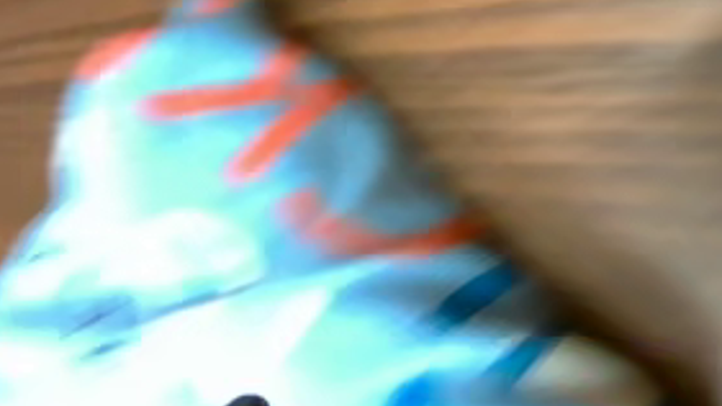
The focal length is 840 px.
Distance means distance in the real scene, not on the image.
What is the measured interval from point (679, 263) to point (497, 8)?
79 millimetres

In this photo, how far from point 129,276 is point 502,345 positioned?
0.360 feet

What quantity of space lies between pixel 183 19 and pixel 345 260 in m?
0.09

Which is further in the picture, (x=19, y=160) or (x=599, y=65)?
(x=19, y=160)

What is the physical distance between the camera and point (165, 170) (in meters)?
0.24

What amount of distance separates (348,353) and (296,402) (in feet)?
0.07

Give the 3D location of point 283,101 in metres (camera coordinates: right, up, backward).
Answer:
(-0.020, 0.028, -0.234)

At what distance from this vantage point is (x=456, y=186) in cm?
23.0

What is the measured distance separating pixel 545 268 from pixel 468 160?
0.04 m

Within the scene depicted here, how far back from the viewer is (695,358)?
205 mm

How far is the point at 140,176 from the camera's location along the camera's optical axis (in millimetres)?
245

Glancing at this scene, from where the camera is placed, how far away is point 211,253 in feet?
0.77

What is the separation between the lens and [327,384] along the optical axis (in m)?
0.22

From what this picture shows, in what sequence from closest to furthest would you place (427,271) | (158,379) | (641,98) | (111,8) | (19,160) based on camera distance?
(641,98) → (427,271) → (158,379) → (111,8) → (19,160)

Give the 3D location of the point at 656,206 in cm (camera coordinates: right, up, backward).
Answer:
(7.3, -0.1, -19.8)

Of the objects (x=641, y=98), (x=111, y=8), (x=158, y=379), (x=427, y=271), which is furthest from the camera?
(x=111, y=8)

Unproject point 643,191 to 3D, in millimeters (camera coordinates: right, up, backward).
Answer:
(70, 3, -199)

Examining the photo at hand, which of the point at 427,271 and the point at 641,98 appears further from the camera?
the point at 427,271

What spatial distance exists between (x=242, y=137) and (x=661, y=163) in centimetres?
11.1

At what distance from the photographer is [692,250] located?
196 mm

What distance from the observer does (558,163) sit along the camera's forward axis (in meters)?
0.21

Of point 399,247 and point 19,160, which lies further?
point 19,160

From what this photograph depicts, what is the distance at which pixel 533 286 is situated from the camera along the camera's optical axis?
0.736ft
